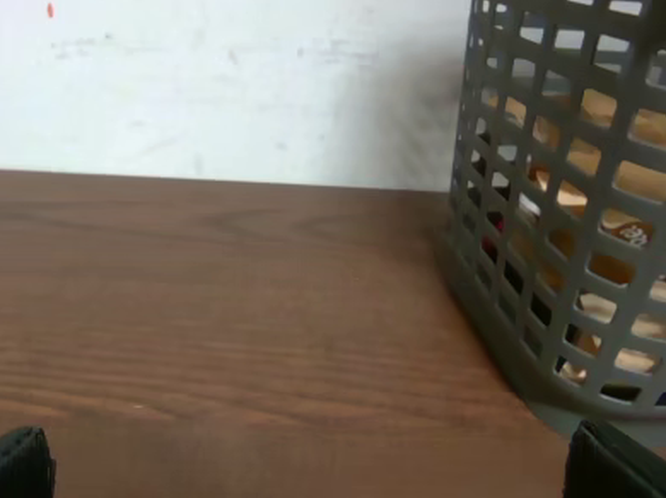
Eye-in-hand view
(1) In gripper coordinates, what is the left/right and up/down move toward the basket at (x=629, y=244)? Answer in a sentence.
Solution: It's 0.162 meters to the right and 0.030 meters down.
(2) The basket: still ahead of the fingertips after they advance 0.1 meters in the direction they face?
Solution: yep
